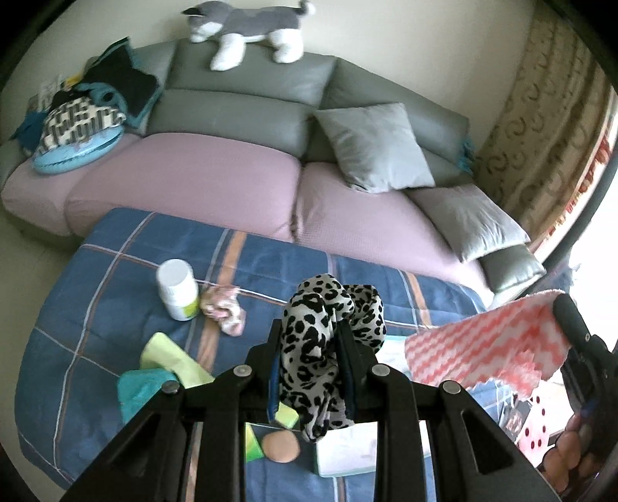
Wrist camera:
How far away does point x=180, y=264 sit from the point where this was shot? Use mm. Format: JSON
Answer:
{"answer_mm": 298}
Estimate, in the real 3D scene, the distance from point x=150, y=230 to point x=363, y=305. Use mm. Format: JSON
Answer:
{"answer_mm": 485}
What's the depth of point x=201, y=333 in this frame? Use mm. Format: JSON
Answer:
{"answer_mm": 334}
